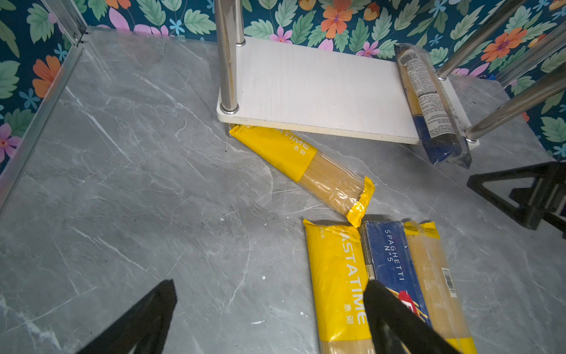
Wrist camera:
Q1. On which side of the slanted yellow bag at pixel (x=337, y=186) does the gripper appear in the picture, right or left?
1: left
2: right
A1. 1

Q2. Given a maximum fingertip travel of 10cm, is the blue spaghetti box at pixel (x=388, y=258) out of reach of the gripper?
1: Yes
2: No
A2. 1

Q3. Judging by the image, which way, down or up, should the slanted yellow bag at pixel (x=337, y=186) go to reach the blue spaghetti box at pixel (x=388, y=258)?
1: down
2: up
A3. 1

